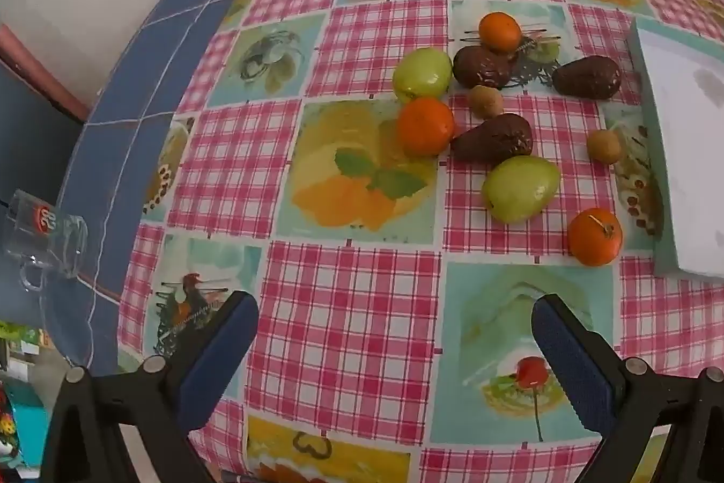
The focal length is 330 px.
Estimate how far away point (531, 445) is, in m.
0.142
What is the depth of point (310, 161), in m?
0.243
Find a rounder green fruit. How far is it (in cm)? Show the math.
Location: (423, 72)
Edges: (392, 79), (452, 68)
Apparent size = √((452 - 392)² + (79 - 68)²) = 61 px
Physical size ≈ 4.3 cm
Distance from the camera = focal length · physical size / apparent size = 330 · 4.3 / 61 = 23.3 cm
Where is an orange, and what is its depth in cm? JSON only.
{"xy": [593, 232], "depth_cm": 16.2}
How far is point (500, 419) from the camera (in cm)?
15.3
